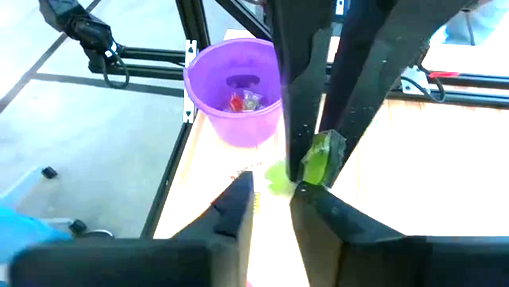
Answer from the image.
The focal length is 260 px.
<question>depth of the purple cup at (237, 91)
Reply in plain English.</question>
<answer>The camera is separated from the purple cup at (237, 91) by 491mm.</answer>
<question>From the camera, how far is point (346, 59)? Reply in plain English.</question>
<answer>The scene depth at point (346, 59) is 91mm.</answer>
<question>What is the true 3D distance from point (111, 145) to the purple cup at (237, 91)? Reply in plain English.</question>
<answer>The purple cup at (237, 91) lies at a distance from point (111, 145) of about 1255mm.</answer>
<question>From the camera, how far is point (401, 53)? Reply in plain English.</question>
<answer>Along the camera's viewing axis, point (401, 53) is 74mm out.</answer>
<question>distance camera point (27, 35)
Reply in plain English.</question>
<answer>The camera sees point (27, 35) at a depth of 2115mm.</answer>
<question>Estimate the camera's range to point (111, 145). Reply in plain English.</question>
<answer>By my estimate, point (111, 145) is 1471mm from the camera.</answer>
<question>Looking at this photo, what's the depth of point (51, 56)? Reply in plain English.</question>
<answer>In this image, the depth of point (51, 56) is roughly 1955mm.</answer>
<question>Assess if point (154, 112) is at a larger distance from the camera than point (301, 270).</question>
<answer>Yes.</answer>
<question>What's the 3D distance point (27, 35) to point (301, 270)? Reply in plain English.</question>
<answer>distance from point (27, 35) to point (301, 270) is roughly 2815mm</answer>
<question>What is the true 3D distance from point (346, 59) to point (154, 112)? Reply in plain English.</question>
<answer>Taking depth into account, point (346, 59) and point (154, 112) are 1645mm apart.</answer>
